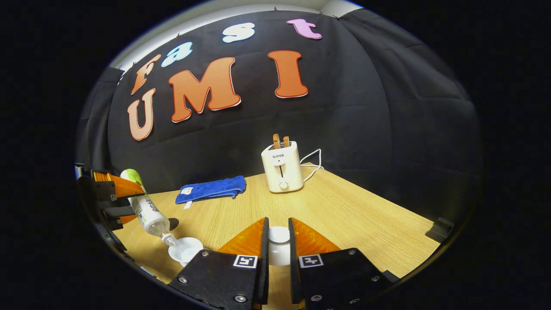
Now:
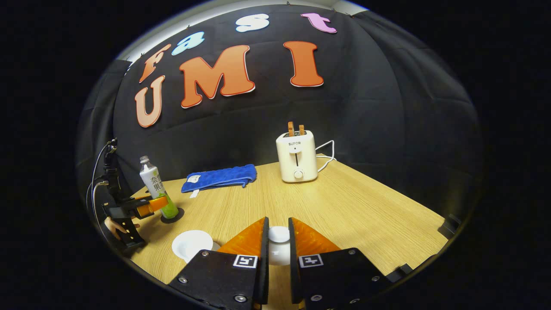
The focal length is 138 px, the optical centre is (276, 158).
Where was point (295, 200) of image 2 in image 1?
[281, 210]
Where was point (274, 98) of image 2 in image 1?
[260, 110]
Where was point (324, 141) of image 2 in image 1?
[311, 150]
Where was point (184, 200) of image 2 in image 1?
[178, 211]
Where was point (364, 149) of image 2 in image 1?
[351, 155]
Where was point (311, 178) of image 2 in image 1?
[297, 188]
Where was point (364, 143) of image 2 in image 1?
[351, 150]
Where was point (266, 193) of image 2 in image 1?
[254, 204]
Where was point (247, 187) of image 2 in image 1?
[236, 198]
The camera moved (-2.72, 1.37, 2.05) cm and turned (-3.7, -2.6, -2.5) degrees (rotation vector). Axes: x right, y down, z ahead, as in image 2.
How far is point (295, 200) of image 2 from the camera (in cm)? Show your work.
In image 1: (281, 210)
Lens distortion: too large to triangulate
Depth by eye ≈ 33.2 cm
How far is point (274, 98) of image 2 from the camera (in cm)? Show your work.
In image 1: (260, 110)
Lens distortion: too large to triangulate
Depth by eye ≈ 55.3 cm
